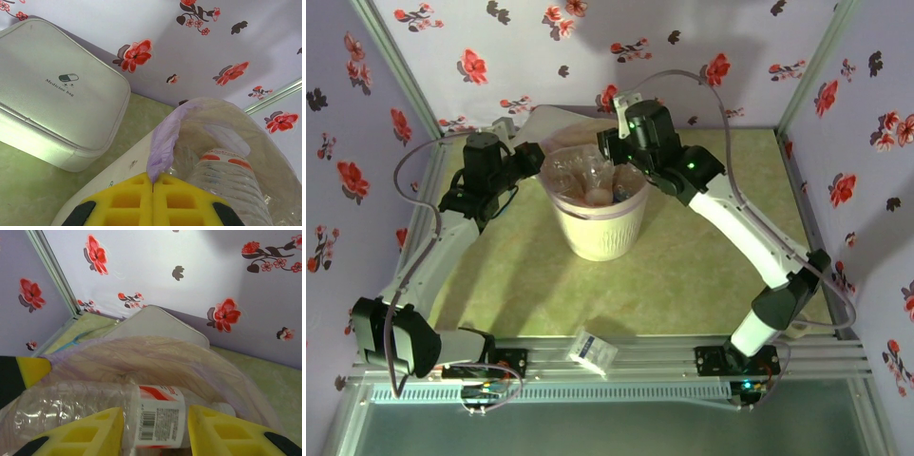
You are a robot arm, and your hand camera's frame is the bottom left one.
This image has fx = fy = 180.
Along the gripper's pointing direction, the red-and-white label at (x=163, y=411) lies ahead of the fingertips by 6.3 centimeters.
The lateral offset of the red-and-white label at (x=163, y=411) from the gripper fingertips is 0.8 centimeters to the right.
